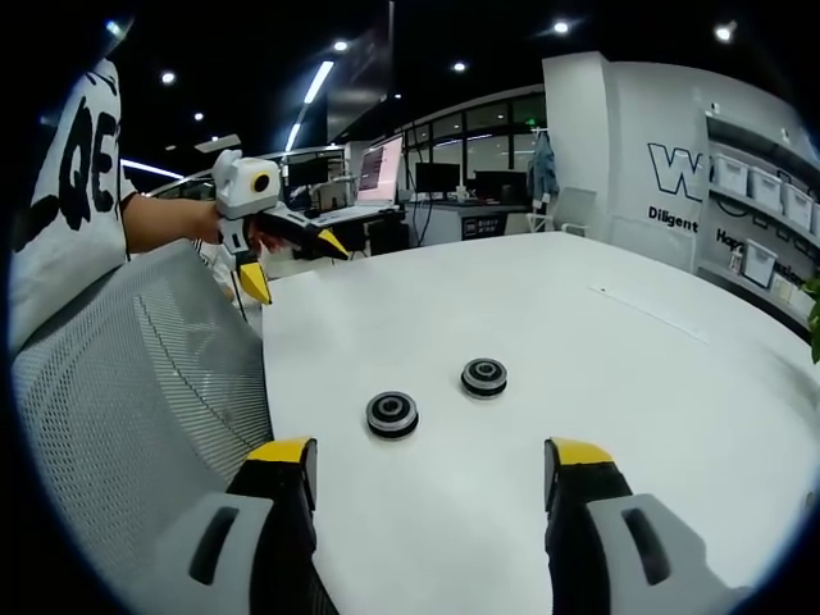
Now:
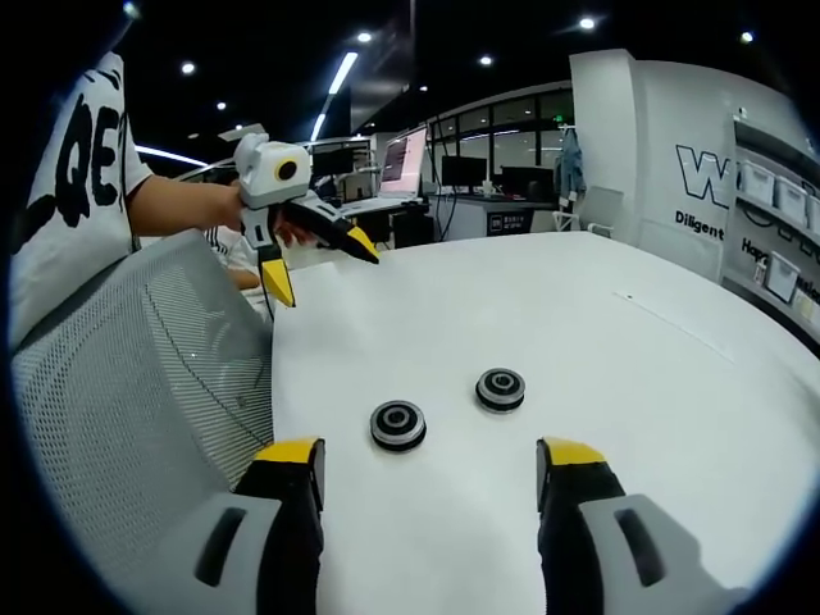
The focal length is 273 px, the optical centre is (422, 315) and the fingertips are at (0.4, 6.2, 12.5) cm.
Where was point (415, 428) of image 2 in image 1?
[408, 415]
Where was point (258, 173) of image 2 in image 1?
[235, 186]
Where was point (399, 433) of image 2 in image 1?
[393, 420]
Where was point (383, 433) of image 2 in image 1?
[379, 421]
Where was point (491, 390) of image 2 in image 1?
[475, 377]
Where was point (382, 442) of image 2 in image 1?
[378, 430]
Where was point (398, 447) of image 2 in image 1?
[393, 433]
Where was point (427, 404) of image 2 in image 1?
[417, 393]
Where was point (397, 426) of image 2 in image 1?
[392, 413]
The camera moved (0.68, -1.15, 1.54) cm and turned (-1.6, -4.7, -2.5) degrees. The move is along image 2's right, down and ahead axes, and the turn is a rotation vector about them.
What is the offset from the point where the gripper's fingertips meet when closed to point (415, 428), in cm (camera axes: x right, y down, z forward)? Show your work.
Match in image 1: (408, 415)
Lens distortion: too large to triangulate
Depth ≈ 18.8 cm
Right of the camera ≈ -0.5 cm
Down from the camera ≈ 8.3 cm
From the fingertips = (right, down, depth) − fingertips = (-0.5, 8.3, 18.8) − (0.4, 6.2, 12.5) = (-0.9, 2.1, 6.3) cm
Between the fingers? no
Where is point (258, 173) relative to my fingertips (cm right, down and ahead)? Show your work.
Match in image 1: (235, 186)
Lens distortion: too large to triangulate
Depth ≈ 20.3 cm
Right of the camera ≈ -15.9 cm
Down from the camera ≈ -13.8 cm
From the fingertips = (right, down, depth) − fingertips = (-15.9, -13.8, 20.3) − (0.4, 6.2, 12.5) = (-16.3, -20.0, 7.8) cm
Between the fingers? no
